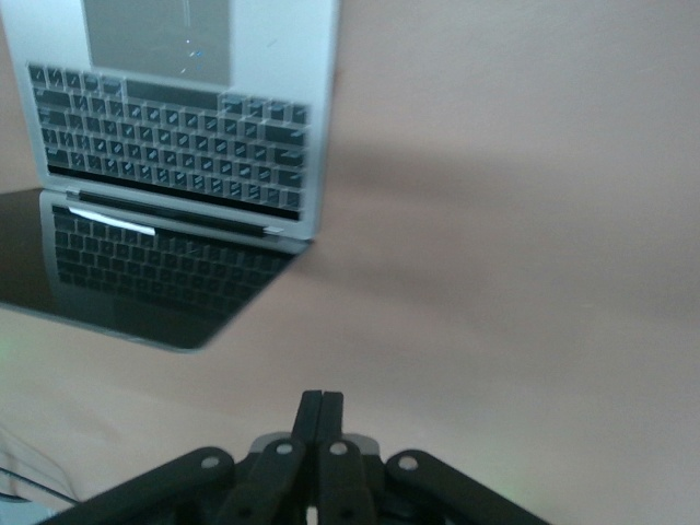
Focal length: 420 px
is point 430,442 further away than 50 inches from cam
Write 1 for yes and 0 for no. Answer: 0
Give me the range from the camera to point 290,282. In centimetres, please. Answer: 43.0 centimetres.
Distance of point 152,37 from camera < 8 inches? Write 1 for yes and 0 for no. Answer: 0
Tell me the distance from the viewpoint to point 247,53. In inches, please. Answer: 13.4 inches.
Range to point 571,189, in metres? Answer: 0.339 metres.
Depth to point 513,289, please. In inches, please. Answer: 15.1 inches.
